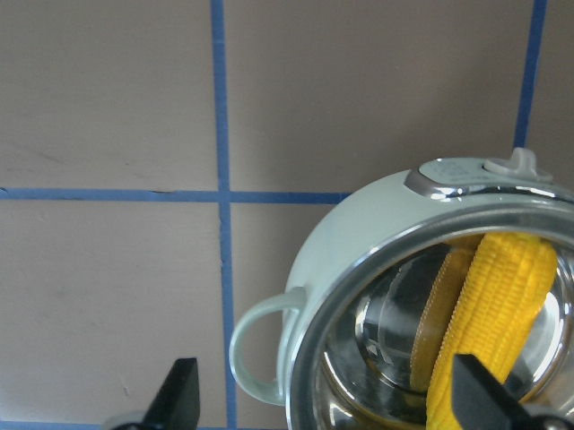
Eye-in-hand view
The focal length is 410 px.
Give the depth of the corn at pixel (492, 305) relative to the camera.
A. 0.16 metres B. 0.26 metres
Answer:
B
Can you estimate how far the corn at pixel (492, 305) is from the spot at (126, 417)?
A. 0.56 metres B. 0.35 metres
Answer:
B
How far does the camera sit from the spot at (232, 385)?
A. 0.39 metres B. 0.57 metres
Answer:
A
